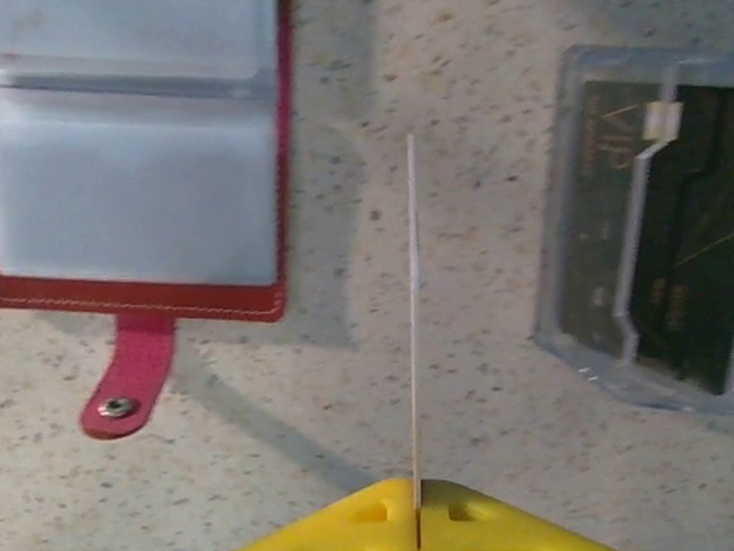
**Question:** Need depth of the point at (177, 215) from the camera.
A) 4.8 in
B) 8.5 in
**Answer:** B) 8.5 in

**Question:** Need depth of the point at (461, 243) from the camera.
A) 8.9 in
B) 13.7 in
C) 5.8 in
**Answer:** A) 8.9 in

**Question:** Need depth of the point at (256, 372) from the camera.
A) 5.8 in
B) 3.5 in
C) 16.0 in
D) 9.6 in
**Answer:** D) 9.6 in

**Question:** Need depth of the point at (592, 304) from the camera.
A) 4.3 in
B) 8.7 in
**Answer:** B) 8.7 in

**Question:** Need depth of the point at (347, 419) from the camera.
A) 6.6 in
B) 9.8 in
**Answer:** B) 9.8 in

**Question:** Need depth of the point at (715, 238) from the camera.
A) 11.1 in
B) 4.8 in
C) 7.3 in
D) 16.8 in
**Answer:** C) 7.3 in

